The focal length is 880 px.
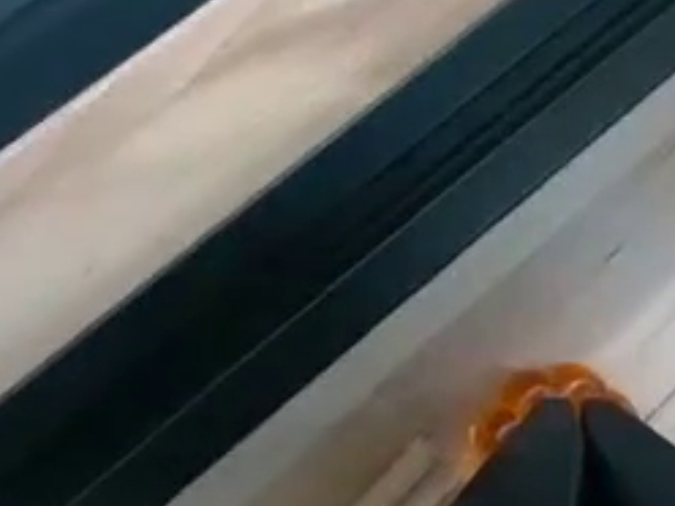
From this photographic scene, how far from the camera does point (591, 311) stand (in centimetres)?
11.5

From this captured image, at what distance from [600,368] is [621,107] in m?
0.035

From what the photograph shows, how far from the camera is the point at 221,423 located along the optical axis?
4.26 inches

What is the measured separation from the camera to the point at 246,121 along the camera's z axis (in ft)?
0.342

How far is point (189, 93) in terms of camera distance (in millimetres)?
104

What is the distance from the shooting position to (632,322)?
0.115 metres

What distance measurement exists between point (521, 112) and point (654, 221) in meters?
0.026

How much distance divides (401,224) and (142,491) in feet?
0.141

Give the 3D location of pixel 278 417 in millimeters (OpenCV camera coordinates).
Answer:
(-7, 21, 112)

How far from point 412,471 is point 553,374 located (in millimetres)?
22

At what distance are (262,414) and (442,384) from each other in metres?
0.023

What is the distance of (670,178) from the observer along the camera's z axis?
116 mm

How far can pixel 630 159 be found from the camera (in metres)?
0.116

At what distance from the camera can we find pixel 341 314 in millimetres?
110

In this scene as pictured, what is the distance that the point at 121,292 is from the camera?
0.338ft

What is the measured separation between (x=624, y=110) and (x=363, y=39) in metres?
0.036

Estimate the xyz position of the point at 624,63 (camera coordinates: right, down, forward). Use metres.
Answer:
(0.037, -0.025, 0.111)

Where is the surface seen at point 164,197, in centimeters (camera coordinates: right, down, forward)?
(-1.9, -0.6, 10.4)
